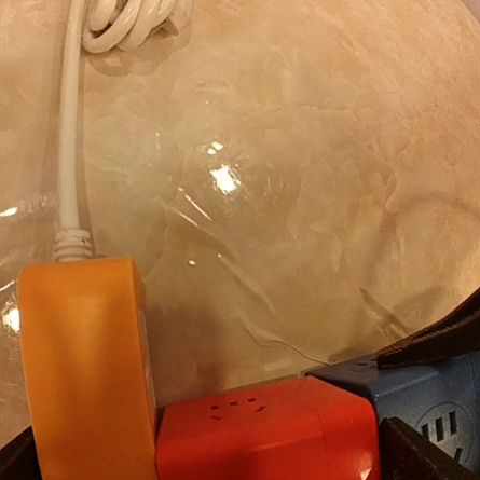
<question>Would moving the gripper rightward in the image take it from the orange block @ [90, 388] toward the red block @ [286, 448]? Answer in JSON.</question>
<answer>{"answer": "yes"}</answer>
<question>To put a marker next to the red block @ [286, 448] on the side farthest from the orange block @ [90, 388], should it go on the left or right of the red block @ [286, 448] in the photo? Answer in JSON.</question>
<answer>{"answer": "right"}</answer>
